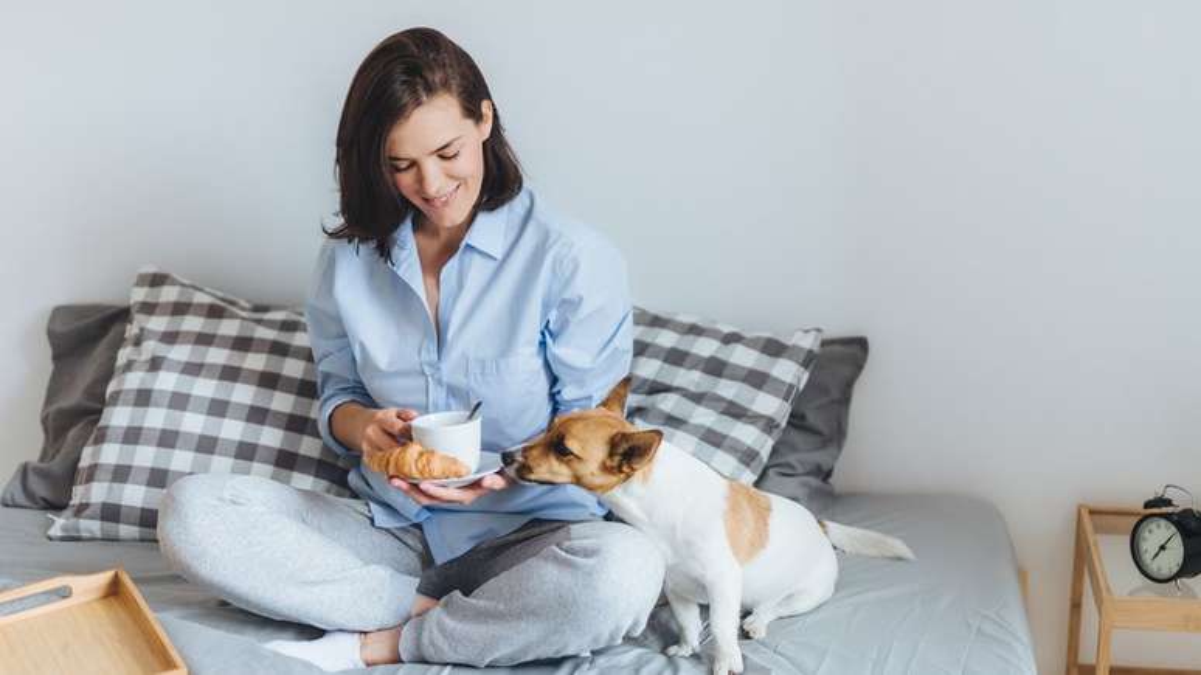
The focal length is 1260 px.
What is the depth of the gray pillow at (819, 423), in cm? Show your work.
Endpoints: (864, 336), (788, 498)
Physical size ≈ 31.7 cm
Size in pixels = √((864 − 788)² + (498 − 336)²) = 179 px
Distance from the camera = focal length × physical size / size in pixels = 1260 × 31.7 / 179 = 223.1 cm
